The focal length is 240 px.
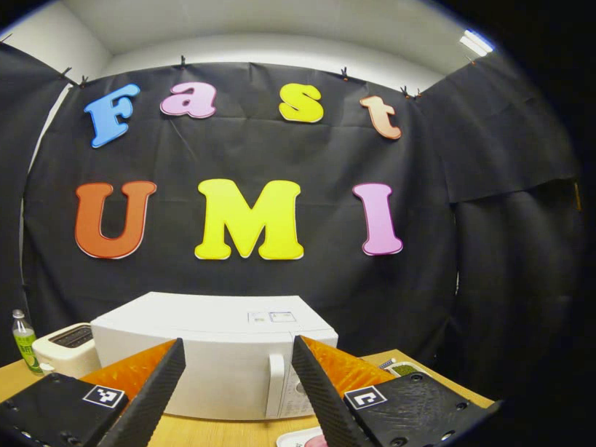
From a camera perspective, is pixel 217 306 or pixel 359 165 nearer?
pixel 217 306

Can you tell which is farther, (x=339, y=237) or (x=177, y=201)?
(x=339, y=237)

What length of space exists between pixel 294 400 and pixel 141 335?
0.267 meters

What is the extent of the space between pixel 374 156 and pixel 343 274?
1.617 ft

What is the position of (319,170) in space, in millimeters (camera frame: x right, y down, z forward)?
(76, -200, 768)

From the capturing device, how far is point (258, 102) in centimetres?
77.7

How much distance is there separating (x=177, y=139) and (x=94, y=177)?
328 mm

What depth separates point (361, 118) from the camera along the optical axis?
85.1 cm

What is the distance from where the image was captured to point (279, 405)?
0.867 feet

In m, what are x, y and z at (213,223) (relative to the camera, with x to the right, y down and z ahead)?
(-0.248, -0.001, 0.656)

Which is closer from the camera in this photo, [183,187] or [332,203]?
[183,187]

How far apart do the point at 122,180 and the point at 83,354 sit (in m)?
0.608

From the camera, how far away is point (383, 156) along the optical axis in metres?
0.822

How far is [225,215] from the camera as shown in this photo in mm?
671

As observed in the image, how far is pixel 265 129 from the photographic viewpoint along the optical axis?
76.3 centimetres

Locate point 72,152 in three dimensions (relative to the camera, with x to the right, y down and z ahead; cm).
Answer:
(-78.2, -32.9, 50.5)

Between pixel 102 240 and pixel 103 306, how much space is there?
24.1 centimetres

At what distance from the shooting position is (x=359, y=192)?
766mm

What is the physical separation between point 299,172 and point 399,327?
2.256 ft

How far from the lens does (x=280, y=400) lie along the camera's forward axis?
265 mm

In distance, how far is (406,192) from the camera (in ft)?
2.614
